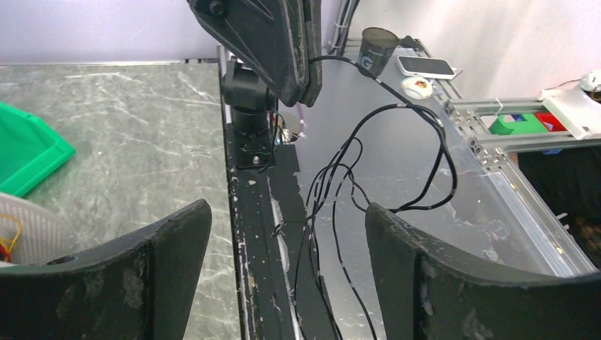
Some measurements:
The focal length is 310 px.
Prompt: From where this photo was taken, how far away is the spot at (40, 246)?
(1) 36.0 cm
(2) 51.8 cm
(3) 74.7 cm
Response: 1

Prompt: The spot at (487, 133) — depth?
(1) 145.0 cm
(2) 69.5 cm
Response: 2

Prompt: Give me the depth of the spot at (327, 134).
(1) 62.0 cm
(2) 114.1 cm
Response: 1

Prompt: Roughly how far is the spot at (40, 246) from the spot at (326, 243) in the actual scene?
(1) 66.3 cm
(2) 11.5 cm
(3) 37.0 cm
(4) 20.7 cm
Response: 3

